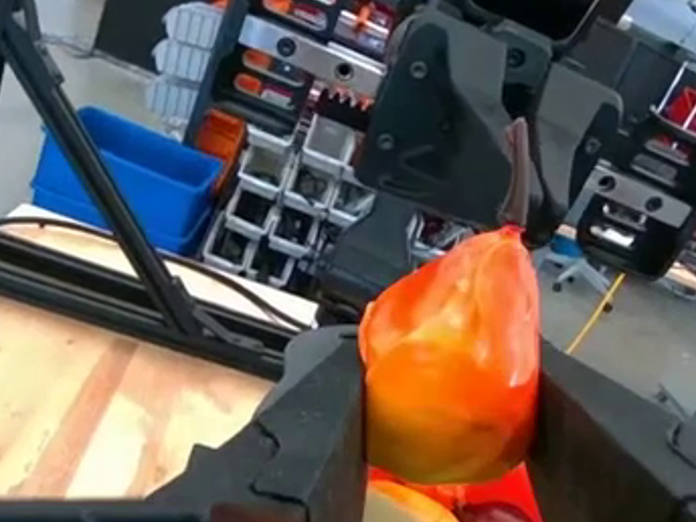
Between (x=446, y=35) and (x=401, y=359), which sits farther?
(x=446, y=35)

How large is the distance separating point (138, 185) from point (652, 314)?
12.688 feet

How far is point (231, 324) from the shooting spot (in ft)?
2.152

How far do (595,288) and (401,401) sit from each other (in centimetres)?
483.2

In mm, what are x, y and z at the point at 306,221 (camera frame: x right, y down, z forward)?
(-141, -137, 2283)

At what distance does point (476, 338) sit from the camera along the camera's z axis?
8.9cm

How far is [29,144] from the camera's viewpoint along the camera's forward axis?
291.0 centimetres

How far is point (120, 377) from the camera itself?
0.555m

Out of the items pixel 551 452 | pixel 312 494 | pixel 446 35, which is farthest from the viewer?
pixel 446 35

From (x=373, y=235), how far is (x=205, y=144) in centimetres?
217.6

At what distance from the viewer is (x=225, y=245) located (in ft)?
7.706

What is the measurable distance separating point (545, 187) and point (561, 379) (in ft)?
0.261

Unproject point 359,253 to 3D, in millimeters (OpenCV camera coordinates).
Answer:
(11, -6, 581)

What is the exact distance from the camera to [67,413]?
49.6cm

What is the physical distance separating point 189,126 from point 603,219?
2.535m

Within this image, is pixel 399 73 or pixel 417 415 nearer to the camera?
pixel 417 415

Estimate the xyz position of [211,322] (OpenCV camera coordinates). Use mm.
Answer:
(-128, 58, 625)

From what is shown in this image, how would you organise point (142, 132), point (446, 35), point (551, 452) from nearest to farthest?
point (551, 452) < point (446, 35) < point (142, 132)

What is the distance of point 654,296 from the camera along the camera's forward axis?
508.7cm

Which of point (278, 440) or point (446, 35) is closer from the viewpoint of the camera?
point (278, 440)

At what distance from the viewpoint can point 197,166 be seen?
2418 mm

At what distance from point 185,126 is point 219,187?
38.2cm

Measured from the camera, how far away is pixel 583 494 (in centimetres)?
7.7
